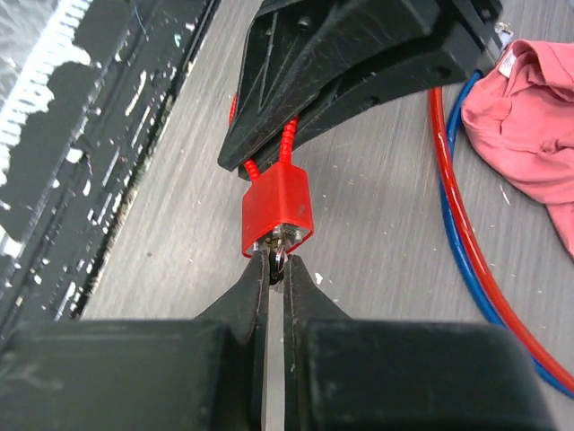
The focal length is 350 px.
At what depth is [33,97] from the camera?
12.75 inches

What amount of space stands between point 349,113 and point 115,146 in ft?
0.836

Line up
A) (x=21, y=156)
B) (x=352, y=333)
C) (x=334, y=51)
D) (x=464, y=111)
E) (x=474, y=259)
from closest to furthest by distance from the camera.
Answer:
(x=352, y=333) < (x=334, y=51) < (x=21, y=156) < (x=474, y=259) < (x=464, y=111)

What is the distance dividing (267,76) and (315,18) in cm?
3.2

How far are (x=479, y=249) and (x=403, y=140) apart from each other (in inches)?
5.47

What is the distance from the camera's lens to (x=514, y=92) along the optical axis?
41.1 cm

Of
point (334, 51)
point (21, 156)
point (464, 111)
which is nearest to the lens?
point (334, 51)

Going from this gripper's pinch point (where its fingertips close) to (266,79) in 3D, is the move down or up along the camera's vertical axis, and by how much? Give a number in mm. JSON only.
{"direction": "up", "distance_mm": 83}

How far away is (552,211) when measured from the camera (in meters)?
0.395

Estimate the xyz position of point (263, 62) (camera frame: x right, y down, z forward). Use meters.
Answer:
(-0.010, -0.083, 0.185)

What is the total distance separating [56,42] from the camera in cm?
33.6

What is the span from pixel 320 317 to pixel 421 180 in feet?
1.114

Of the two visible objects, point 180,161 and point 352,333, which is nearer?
point 352,333

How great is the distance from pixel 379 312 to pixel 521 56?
0.350 meters

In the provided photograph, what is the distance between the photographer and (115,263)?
31.4 cm

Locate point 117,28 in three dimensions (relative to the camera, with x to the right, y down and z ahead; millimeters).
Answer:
(-166, -192, 350)

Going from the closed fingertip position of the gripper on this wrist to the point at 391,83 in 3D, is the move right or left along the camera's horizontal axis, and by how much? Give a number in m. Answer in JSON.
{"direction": "right", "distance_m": 0.047}

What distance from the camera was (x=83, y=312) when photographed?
0.303m

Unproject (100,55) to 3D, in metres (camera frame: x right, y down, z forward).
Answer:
(-0.178, -0.161, 0.342)

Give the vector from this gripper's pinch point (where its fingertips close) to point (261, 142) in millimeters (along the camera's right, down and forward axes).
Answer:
(-8, -56, 23)

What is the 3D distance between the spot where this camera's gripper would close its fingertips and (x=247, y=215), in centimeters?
2.3

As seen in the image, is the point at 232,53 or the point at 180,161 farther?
the point at 232,53

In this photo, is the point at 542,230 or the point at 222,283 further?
the point at 542,230

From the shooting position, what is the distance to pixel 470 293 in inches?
14.47

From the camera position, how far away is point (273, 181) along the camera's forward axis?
144 mm

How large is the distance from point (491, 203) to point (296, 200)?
343 mm

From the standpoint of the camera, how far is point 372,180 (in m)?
0.372
